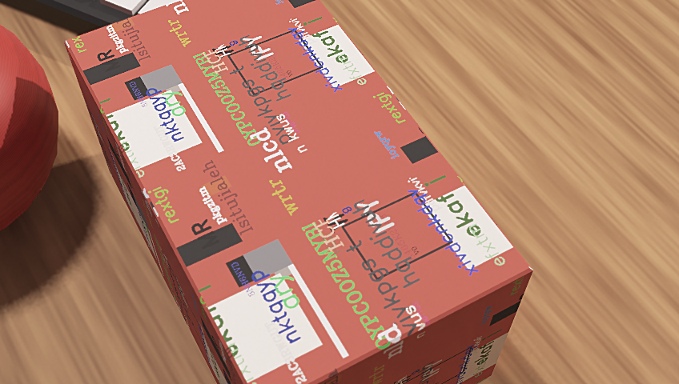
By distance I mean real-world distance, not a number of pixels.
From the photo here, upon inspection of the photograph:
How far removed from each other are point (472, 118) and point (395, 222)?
122mm

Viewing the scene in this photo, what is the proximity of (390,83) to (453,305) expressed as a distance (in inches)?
6.00

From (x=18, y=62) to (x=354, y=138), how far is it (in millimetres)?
112

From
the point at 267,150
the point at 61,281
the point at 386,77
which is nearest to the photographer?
the point at 267,150

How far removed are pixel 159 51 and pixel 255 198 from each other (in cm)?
6.2

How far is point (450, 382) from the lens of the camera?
0.256m

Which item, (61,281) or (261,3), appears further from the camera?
(61,281)

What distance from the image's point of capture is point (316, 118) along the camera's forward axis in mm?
245

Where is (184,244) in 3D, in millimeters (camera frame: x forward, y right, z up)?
(220, -40, -13)

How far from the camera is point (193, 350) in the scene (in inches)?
10.95

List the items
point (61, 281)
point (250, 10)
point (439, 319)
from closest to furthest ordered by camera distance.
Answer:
point (439, 319) → point (250, 10) → point (61, 281)

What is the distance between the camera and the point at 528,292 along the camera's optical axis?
0.292 metres

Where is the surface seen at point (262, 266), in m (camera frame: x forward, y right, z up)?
(0.217, -0.020, -0.019)

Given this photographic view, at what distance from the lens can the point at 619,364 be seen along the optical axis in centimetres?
27.7

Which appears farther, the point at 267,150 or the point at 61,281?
the point at 61,281

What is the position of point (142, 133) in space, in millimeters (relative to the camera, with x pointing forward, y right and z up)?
(241, -55, 17)

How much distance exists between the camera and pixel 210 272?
0.707 ft

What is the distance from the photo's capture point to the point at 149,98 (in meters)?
0.248

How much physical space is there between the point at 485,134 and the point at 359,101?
0.318 feet

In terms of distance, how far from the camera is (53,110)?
0.284 metres

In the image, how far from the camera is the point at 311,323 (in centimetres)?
20.8

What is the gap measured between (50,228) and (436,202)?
0.490 ft

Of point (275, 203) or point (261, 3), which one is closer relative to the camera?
point (275, 203)
